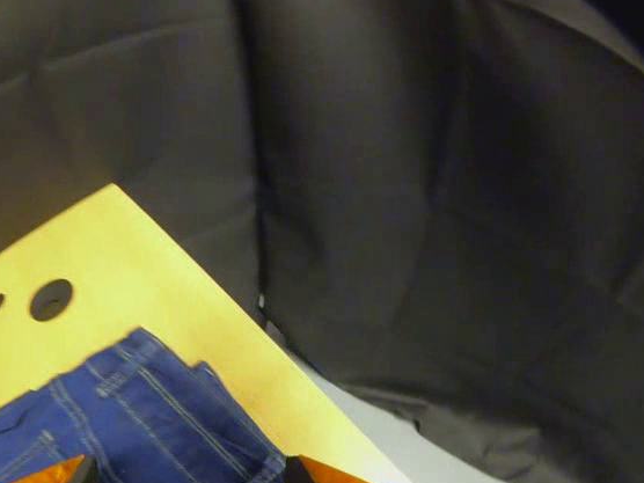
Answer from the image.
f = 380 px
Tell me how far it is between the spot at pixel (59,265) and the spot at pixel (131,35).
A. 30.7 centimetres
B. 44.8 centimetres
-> A
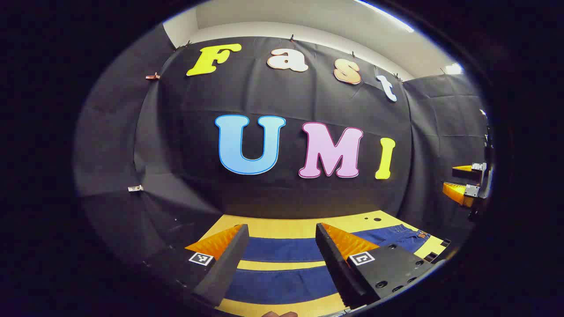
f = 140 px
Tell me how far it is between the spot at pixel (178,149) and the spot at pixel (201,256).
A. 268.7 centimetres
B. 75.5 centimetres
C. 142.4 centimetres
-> B
